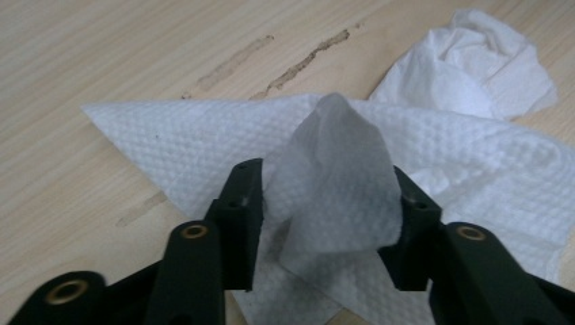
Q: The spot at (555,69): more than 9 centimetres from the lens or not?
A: yep
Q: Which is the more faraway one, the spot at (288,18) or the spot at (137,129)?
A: the spot at (288,18)
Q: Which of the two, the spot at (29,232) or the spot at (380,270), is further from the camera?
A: the spot at (29,232)
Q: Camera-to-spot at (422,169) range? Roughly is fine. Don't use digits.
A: nine centimetres
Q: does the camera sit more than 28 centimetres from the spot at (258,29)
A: nope
